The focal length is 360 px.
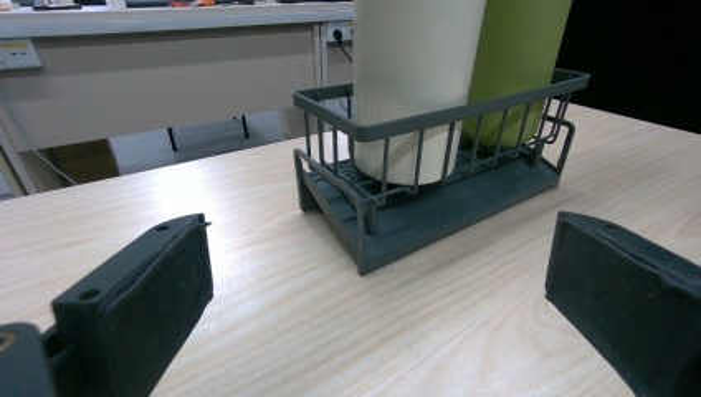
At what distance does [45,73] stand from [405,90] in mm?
1405

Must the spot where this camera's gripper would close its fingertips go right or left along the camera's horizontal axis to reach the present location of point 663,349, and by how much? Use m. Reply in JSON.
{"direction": "right", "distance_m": 0.046}

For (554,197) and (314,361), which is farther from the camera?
(554,197)

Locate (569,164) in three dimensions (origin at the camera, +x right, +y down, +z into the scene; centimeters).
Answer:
(24.7, -3.9, 40.3)

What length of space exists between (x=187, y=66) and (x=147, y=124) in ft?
0.89

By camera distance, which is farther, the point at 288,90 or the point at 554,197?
the point at 288,90

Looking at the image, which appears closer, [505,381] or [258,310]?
[505,381]

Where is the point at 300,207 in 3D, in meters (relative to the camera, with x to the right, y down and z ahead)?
(-0.046, 0.008, 0.327)

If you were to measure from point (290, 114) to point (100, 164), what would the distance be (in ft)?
3.09

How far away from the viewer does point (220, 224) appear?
303 mm

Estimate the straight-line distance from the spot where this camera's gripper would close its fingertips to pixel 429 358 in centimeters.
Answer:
11.5

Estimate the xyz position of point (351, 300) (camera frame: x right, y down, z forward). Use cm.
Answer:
(0.0, 6.5, 22.9)

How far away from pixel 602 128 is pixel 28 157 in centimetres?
169.4

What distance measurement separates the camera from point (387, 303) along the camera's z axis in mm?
226

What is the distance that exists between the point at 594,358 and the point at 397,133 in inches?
6.41

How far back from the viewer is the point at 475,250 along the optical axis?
0.27 metres

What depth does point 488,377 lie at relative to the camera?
0.18m

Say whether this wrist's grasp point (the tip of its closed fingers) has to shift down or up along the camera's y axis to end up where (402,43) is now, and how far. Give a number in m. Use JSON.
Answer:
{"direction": "up", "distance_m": 0.097}

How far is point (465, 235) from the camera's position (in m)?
0.29

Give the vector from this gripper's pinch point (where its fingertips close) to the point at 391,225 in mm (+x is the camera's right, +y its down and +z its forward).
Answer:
(20, 12, 151)

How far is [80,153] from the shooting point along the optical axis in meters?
1.56

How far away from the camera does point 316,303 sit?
0.23 m

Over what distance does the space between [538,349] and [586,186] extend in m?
0.23

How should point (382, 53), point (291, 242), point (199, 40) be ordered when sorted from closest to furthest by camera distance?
point (382, 53) → point (291, 242) → point (199, 40)

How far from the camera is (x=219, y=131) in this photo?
7.393 feet

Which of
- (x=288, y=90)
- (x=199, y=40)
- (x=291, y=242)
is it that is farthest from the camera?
(x=288, y=90)

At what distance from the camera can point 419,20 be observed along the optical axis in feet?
0.65
